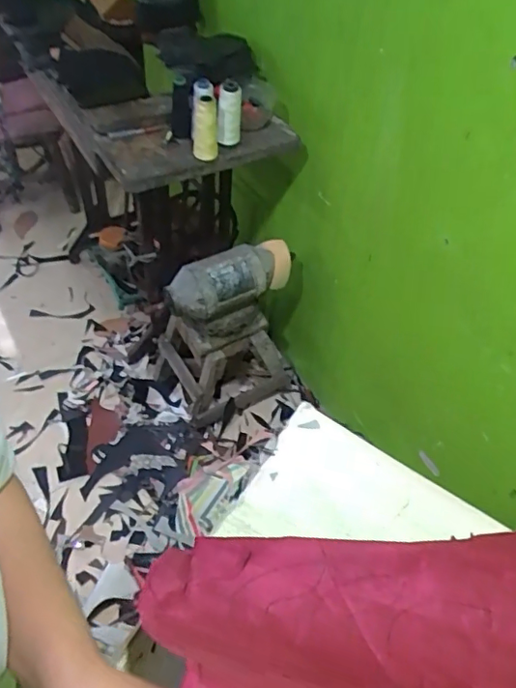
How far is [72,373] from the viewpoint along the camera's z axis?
1580mm

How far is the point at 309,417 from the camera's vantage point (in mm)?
675

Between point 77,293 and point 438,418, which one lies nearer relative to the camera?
point 438,418

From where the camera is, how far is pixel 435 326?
1.086 metres

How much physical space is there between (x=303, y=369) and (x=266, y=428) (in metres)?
0.218

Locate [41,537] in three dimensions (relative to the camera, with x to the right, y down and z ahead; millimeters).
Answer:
(-150, 134, 378)

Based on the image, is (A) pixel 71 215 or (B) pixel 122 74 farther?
(A) pixel 71 215

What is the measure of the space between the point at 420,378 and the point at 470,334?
20.1 centimetres

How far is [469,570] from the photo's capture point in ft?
1.830

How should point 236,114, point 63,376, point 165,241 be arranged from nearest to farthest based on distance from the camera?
point 236,114 → point 165,241 → point 63,376

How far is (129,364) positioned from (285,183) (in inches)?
26.89

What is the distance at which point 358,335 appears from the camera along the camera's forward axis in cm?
132.1

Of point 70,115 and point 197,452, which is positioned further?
point 197,452

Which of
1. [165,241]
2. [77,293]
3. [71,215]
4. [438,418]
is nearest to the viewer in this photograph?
[438,418]

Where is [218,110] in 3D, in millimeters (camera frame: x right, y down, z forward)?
(-72, -430, 1010)

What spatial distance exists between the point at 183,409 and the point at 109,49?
2.937 feet

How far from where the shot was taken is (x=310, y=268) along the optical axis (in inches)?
54.77

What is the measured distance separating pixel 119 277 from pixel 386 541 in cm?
129.2

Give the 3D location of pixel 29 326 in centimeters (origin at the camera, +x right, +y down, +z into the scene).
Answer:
(-69.9, -5.5, 167.7)

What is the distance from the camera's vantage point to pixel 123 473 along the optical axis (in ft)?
4.582

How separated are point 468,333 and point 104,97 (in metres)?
0.846

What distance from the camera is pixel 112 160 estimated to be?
3.287ft

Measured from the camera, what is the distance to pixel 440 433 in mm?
1156
